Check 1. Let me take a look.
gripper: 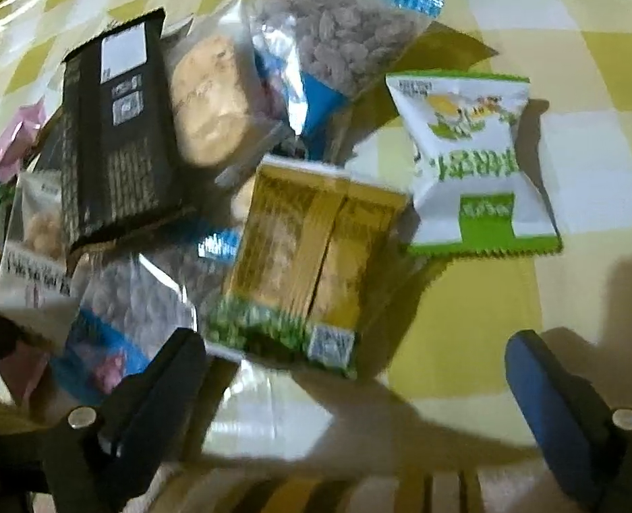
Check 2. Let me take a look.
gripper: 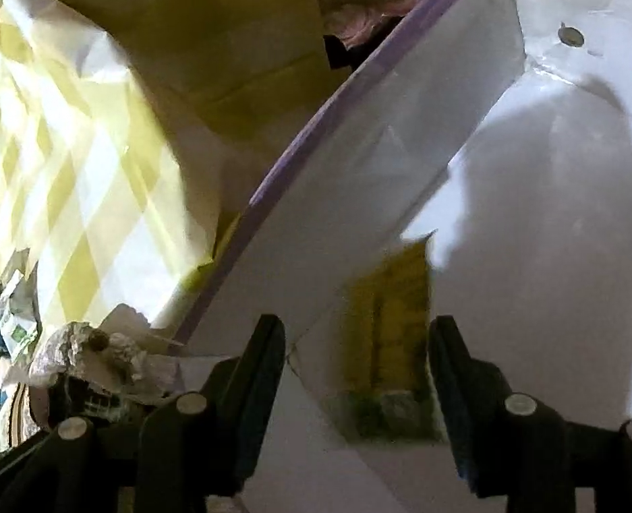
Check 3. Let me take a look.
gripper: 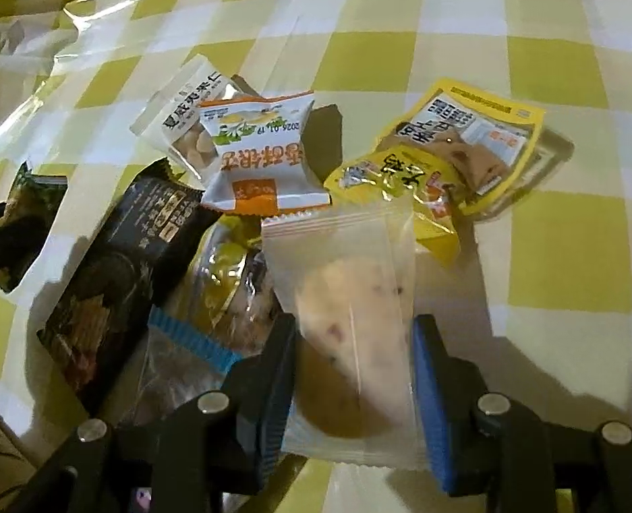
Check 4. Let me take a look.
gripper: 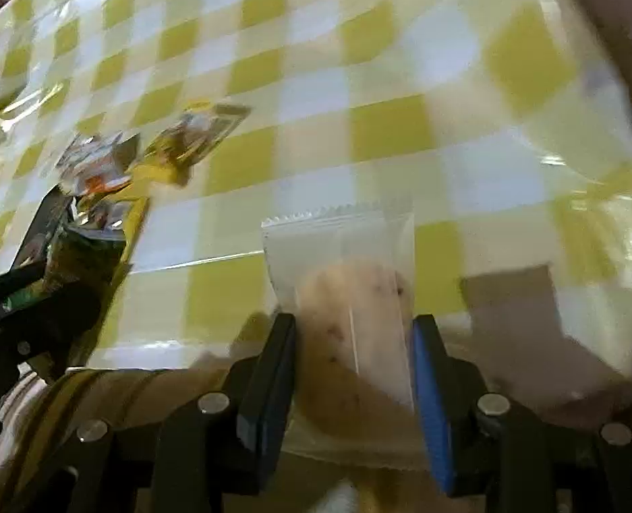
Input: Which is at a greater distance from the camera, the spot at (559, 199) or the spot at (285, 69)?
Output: the spot at (285, 69)
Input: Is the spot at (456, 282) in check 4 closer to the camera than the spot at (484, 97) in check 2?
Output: yep
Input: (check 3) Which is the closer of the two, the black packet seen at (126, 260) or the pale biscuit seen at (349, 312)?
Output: the pale biscuit
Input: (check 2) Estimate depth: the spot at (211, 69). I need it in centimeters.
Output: 33.3 cm
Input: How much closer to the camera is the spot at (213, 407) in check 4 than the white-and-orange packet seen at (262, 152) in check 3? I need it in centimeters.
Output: 10.1 cm
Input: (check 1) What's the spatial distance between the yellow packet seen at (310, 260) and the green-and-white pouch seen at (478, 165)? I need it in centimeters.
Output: 6.3 cm
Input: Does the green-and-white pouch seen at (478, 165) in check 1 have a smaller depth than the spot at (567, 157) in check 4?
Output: yep
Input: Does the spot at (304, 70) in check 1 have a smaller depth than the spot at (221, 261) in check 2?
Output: yep
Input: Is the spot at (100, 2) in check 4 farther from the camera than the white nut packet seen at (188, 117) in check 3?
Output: yep
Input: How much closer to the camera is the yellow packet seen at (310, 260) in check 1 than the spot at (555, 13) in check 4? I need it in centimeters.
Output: 4.7 cm
